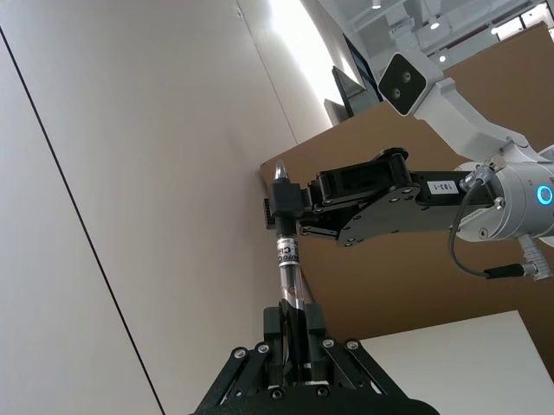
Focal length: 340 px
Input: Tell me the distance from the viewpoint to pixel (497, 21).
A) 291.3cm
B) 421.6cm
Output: B
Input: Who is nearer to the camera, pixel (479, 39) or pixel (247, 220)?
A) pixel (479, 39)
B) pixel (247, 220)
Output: B
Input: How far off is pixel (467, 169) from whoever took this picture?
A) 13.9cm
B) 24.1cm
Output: B
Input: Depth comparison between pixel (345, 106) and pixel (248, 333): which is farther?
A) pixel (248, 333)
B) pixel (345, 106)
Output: B
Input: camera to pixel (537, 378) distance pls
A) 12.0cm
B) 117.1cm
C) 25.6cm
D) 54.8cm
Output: D
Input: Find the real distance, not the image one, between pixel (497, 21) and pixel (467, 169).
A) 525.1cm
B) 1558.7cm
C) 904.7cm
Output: A
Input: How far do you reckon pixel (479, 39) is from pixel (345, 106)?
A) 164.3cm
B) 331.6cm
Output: B
